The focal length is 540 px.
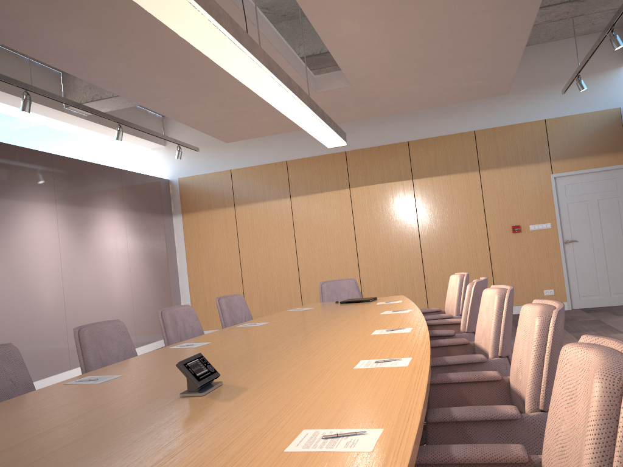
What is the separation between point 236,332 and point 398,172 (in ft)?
19.1

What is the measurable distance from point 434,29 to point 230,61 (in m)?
2.36

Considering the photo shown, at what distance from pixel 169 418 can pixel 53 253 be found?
603 centimetres

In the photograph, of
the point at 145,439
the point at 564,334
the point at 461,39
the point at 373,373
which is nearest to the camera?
the point at 145,439

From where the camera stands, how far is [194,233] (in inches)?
399

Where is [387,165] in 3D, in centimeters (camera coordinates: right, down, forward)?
(130, -116, 923)

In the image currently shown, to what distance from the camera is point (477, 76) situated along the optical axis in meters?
6.16

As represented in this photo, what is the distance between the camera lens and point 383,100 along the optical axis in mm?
6710

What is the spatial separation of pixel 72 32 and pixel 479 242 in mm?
6806

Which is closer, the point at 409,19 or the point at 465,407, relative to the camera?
the point at 465,407

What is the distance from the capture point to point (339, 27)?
441 cm

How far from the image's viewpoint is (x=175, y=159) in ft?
33.7

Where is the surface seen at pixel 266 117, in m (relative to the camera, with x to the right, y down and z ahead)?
(-0.57, -1.48, 6.90)

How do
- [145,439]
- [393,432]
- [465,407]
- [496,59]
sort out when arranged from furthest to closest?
[496,59] > [465,407] > [145,439] > [393,432]

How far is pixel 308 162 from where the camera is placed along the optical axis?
31.5 feet

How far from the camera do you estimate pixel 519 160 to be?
868 centimetres

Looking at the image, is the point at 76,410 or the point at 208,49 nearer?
the point at 76,410

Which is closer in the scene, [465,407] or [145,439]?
[145,439]

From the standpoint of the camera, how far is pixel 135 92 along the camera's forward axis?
17.9 ft

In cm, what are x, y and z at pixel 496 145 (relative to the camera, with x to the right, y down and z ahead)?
(301, -143, 878)

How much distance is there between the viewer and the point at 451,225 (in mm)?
8939

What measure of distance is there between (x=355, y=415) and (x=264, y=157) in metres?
8.45

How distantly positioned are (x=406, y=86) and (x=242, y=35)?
365cm
